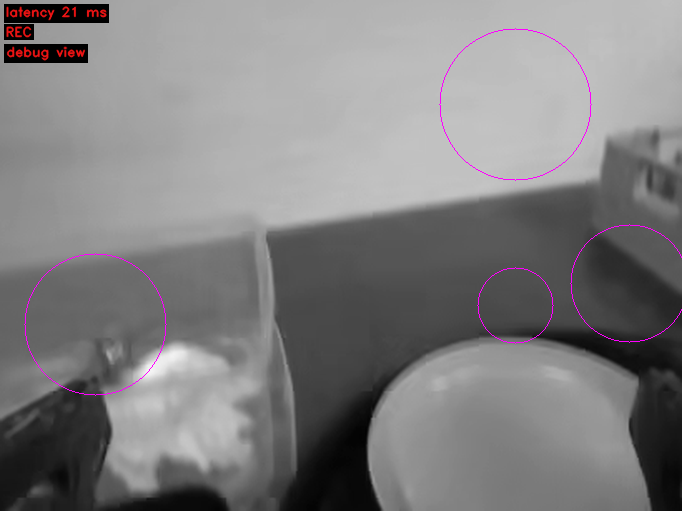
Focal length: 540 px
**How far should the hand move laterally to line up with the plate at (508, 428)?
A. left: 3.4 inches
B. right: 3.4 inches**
B.

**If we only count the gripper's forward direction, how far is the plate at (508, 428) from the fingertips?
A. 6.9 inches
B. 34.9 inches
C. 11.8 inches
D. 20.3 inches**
A.

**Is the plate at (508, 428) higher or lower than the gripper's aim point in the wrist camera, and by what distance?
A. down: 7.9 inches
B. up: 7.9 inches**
A.

